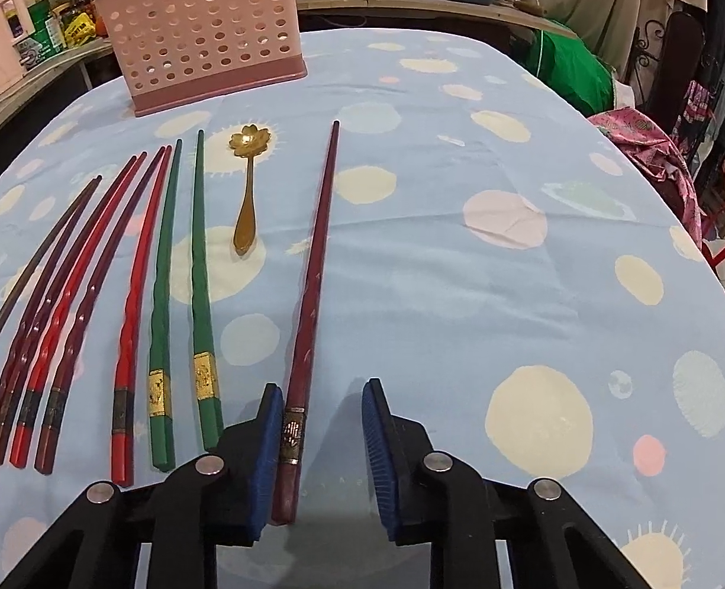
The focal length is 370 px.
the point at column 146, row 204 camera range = 200 mm
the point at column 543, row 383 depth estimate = 130 mm
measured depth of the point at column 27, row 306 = 149 mm
